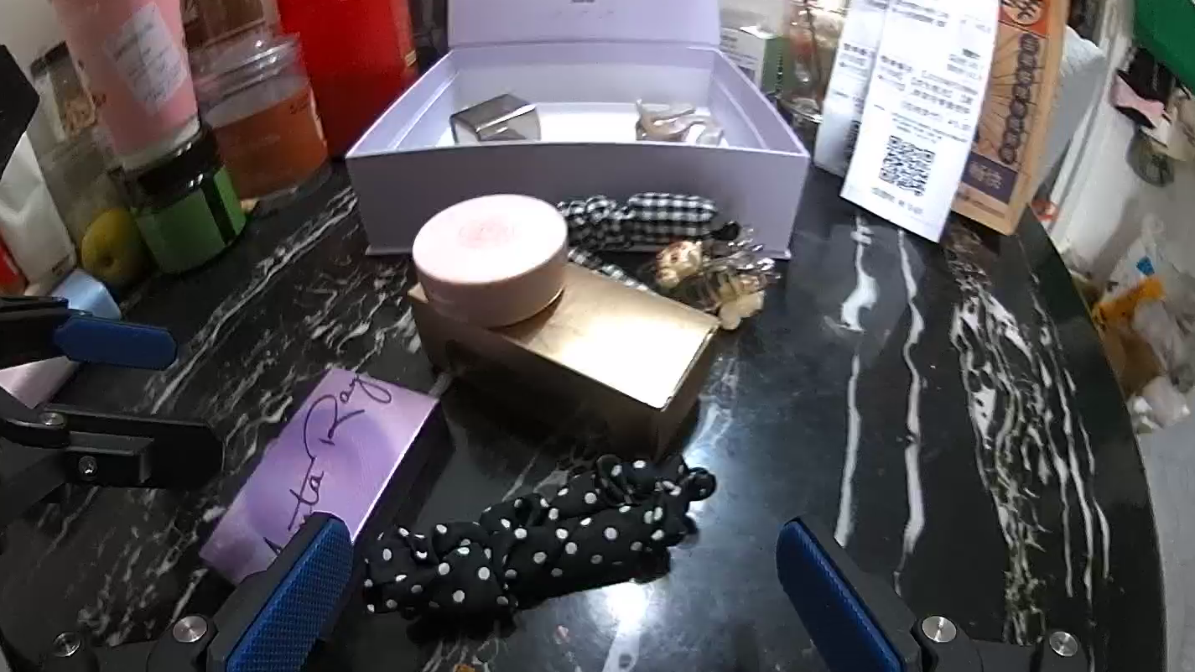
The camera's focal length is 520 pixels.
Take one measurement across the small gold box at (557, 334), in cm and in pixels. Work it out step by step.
True size ≈ 5.4 cm
Opposite edges: (525, 413), (584, 268)
Size in pixels = √((584 − 525)² + (413 − 268)²) = 157 px
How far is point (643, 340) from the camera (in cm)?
15.4
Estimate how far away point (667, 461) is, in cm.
17.0
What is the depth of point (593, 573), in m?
0.137
